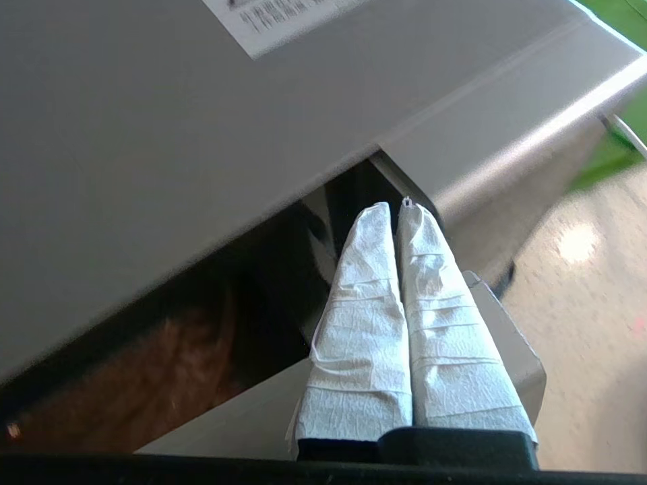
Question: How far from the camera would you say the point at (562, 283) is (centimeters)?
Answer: 36.5 centimeters

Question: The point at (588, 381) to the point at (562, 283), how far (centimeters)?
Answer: 8.2 centimeters

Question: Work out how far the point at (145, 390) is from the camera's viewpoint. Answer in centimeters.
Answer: 31.9 centimeters

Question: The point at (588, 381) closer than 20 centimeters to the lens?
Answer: no

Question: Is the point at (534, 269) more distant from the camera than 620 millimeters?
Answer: no

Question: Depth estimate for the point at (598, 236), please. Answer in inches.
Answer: 14.8 inches

